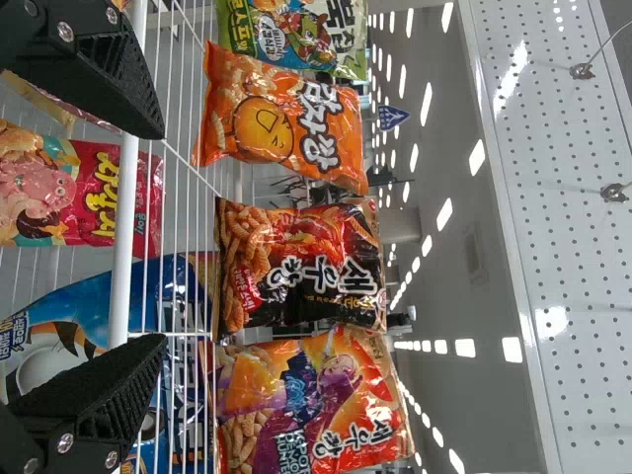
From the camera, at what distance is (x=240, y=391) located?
402 millimetres

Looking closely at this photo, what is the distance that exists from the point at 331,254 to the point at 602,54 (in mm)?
463

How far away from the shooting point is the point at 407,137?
21.407 feet

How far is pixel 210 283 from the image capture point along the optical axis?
46.5cm

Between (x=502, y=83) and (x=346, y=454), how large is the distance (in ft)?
1.675

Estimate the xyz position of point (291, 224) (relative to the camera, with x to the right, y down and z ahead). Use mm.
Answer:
(-34, -12, 465)

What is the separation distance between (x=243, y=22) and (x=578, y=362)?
0.581m

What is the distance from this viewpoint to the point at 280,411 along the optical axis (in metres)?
0.401

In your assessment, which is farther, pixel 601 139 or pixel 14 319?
pixel 601 139

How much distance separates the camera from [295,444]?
0.395m

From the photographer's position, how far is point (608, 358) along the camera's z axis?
1.444 ft

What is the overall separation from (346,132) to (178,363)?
34.6 cm

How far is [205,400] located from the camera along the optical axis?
407 millimetres

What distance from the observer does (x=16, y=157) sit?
0.444 meters

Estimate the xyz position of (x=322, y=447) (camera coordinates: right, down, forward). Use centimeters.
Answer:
(0.2, 22.1, 39.9)

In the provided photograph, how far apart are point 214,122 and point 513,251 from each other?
15.19 inches

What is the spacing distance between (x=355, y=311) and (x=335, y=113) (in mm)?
254

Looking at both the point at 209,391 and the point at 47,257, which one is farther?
the point at 47,257

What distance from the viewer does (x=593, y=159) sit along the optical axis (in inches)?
19.41

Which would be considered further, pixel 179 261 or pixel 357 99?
pixel 357 99

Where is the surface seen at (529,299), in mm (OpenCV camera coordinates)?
(251, 78, 463)
